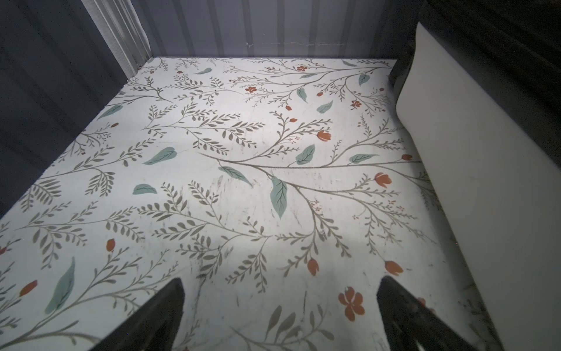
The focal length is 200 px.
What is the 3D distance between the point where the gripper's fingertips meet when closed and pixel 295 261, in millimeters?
51

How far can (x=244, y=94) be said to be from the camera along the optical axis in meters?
0.270

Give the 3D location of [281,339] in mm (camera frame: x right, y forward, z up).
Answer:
(0, 118, -92)

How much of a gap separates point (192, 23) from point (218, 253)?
37.3cm

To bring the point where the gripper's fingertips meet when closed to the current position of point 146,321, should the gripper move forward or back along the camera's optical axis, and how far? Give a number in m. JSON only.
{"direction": "back", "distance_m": 0.025}

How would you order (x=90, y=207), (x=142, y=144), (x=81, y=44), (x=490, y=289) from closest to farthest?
(x=490, y=289) < (x=90, y=207) < (x=142, y=144) < (x=81, y=44)

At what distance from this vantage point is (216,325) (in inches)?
4.80

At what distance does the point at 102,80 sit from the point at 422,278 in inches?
18.76

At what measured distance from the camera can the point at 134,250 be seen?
0.490 feet

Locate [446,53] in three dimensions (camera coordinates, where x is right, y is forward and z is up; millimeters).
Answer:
(118, 141, 82)

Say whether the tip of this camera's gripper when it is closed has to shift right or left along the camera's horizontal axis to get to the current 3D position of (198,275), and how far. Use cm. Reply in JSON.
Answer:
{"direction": "left", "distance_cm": 5.8}

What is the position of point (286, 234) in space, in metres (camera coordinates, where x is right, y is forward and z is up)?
(0.004, 0.155, -0.043)

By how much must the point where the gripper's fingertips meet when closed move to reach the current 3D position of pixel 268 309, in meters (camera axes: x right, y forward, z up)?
(-0.007, 0.032, -0.029)

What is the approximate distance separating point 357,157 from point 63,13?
1.361 feet

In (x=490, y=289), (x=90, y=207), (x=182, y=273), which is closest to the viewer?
(x=490, y=289)

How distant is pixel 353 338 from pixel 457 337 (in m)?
0.072

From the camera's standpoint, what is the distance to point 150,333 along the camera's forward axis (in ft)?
0.233

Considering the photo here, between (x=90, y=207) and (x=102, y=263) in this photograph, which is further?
(x=90, y=207)

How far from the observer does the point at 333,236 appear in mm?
154

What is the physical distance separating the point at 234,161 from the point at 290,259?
0.347ft

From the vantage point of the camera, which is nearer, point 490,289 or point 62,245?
point 490,289

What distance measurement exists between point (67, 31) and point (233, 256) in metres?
0.370

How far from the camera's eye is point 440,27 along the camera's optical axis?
0.481 feet

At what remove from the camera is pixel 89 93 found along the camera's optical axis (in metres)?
0.298

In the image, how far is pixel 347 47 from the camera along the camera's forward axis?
0.359 meters

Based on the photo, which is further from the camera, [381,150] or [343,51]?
[343,51]

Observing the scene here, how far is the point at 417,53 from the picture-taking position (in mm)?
181
